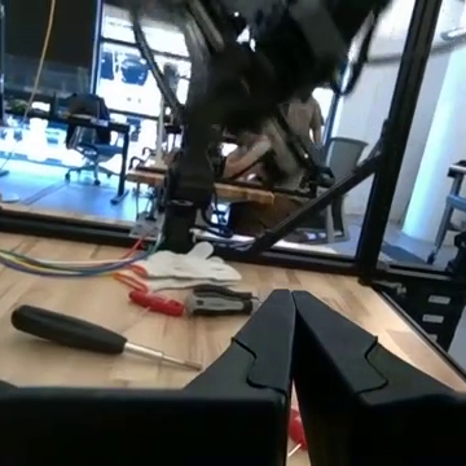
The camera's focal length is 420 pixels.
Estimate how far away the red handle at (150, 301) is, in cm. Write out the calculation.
True span ≈ 7.2 cm
Endpoints: (130, 296), (182, 311)
Span in pixels = sqrt((182 - 130)^2 + (311 - 296)^2) = 54 px
Distance = focal length * true span / span in pixels = 420 * 7.2 / 54 = 56.0 cm
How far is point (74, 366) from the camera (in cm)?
39.7
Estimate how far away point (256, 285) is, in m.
0.68
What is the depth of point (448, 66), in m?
3.99
